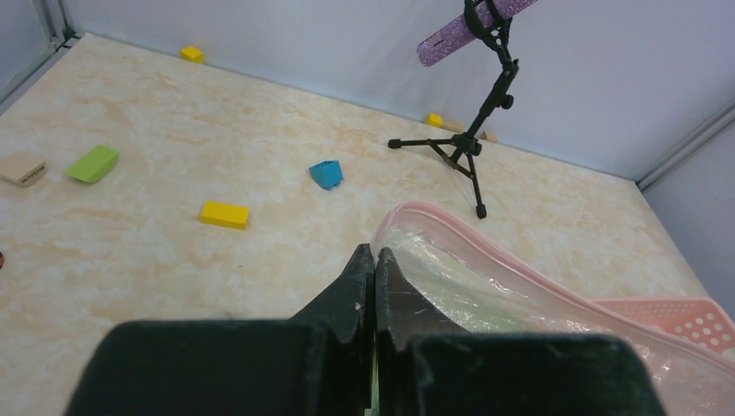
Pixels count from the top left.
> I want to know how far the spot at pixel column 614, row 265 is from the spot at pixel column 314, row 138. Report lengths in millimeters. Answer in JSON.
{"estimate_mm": 549}
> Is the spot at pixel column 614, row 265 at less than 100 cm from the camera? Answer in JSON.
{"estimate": true}
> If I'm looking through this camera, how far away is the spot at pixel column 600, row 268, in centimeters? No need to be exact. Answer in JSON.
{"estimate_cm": 62}
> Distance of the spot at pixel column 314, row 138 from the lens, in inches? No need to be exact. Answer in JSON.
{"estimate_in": 23}
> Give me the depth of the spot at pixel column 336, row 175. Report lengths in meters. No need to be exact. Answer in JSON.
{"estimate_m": 0.53}
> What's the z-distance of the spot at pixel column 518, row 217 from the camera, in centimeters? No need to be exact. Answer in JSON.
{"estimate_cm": 63}
